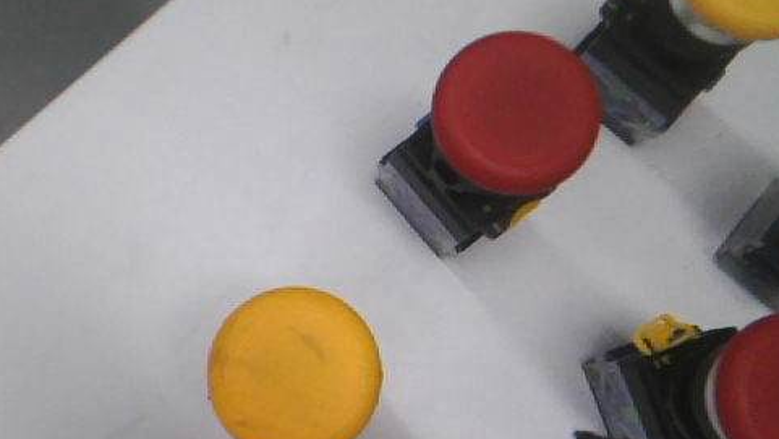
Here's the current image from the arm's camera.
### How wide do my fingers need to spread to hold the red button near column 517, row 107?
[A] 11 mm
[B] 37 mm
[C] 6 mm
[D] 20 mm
B

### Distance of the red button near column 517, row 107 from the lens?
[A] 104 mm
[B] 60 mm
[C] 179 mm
C

